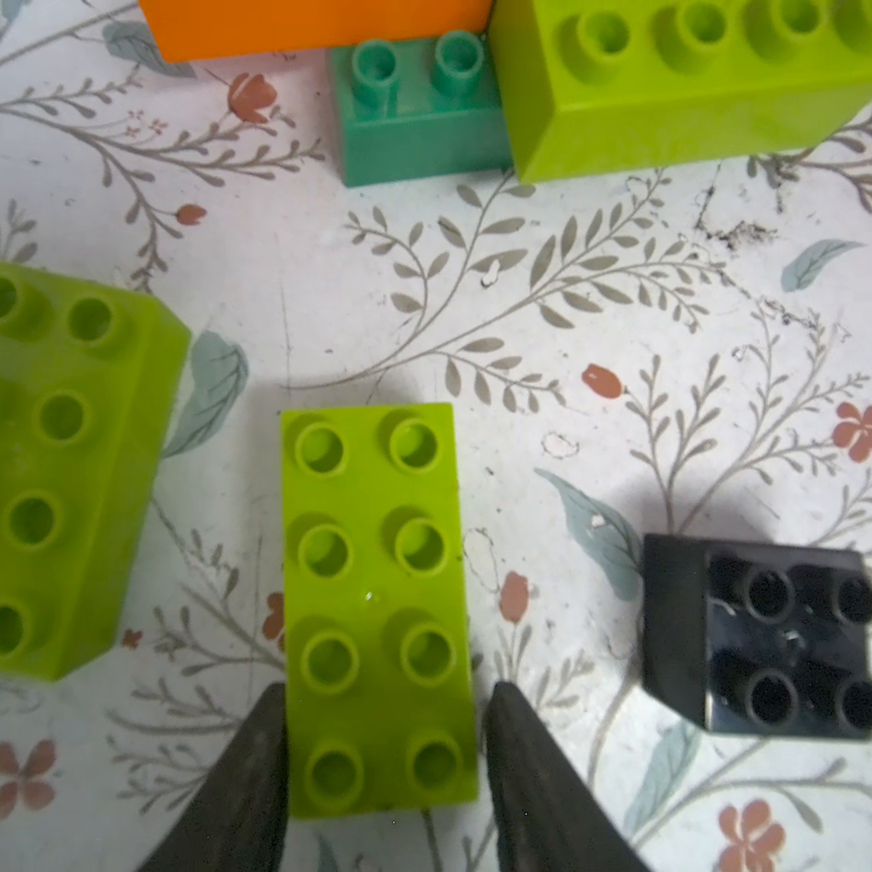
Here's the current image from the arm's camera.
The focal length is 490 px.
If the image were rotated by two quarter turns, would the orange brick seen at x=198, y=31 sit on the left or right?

Right

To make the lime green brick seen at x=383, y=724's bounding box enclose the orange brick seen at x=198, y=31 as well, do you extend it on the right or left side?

Left

